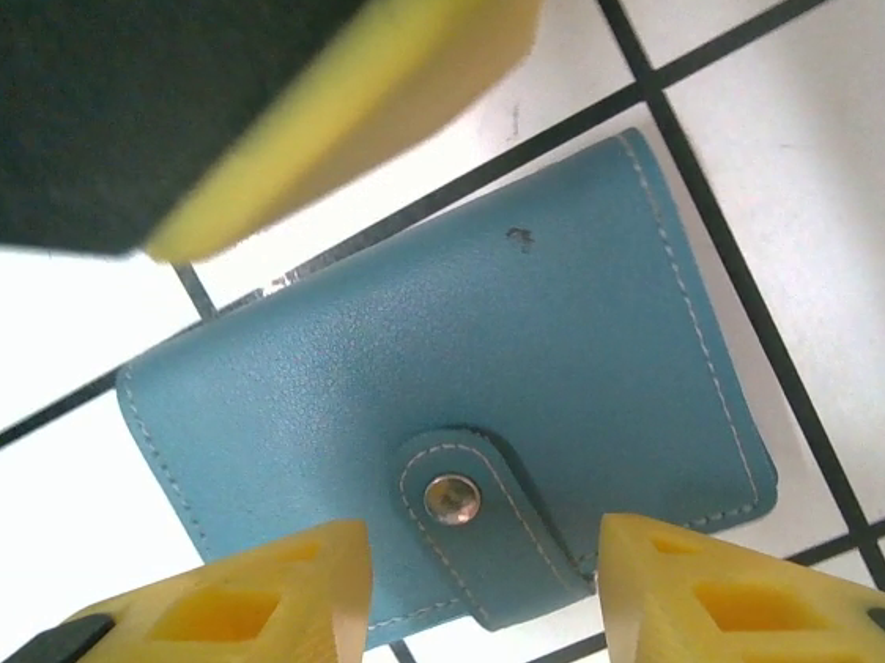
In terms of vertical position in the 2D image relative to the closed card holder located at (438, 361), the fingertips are further down.
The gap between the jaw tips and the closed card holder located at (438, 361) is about 0.03 meters.
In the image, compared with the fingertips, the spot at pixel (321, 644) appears lower.
